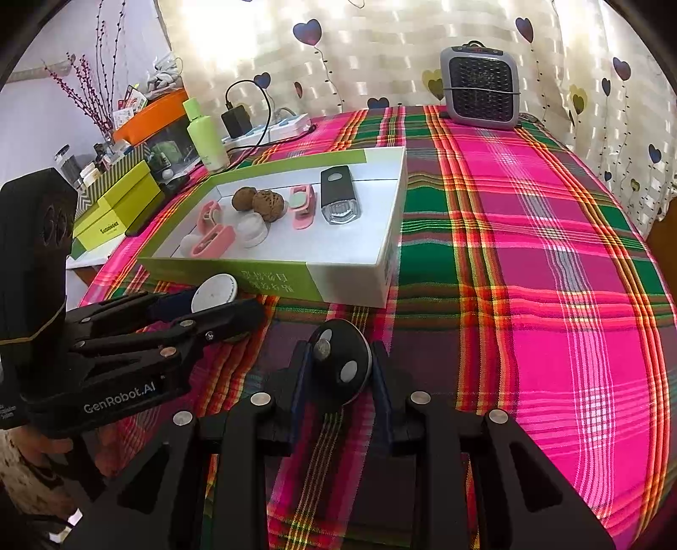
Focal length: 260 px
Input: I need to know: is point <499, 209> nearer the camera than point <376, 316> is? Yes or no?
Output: No.
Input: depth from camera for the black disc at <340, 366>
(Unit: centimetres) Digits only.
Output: 11.1
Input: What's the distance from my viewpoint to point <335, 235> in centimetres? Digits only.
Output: 19.6
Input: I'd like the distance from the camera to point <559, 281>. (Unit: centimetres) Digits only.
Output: 12.1
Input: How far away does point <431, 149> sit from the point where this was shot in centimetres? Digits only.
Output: 26.1
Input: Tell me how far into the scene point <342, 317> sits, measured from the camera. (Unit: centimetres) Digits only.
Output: 14.9
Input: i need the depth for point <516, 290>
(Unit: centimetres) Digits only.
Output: 12.7
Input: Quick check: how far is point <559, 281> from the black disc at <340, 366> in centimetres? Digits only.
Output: 14.5
